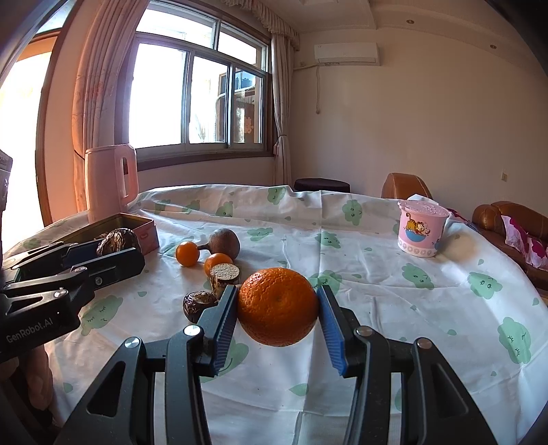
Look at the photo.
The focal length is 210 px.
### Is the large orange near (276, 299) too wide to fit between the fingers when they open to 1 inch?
Yes

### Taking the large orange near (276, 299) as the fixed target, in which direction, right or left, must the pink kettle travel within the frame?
Right

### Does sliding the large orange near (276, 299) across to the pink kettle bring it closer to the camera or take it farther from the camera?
Farther

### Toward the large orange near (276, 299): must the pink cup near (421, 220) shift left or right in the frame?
Left

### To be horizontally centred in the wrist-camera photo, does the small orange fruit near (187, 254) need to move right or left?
Right

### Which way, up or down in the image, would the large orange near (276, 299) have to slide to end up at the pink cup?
Up

